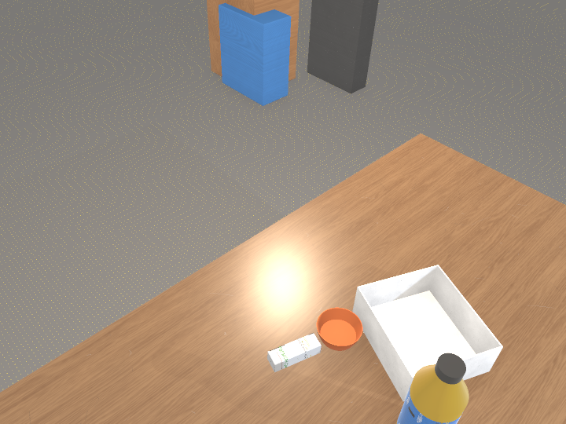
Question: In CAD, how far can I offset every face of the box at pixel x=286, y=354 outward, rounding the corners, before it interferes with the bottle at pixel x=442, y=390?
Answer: 0.137 metres.

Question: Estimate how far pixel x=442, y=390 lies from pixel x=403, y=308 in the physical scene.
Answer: 0.257 metres.

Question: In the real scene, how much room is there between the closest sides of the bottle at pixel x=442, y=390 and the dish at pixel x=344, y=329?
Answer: 0.110 metres.

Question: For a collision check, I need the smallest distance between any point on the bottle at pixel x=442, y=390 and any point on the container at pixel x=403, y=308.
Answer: 0.015 metres.

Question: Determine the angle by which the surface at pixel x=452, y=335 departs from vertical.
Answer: 90°.

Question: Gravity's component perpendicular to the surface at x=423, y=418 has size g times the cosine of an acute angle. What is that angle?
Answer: 90°.

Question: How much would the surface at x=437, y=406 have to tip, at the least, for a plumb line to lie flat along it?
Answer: 29°.

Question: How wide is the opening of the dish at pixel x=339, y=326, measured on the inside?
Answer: 0.066 metres.

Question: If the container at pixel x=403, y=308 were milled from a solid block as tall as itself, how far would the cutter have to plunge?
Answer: 0.059 metres.

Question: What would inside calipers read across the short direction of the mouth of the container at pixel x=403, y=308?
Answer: 0.137 metres.

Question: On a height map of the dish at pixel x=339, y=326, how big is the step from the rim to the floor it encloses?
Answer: 0.020 metres.

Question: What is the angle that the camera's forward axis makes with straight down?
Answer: 49°.

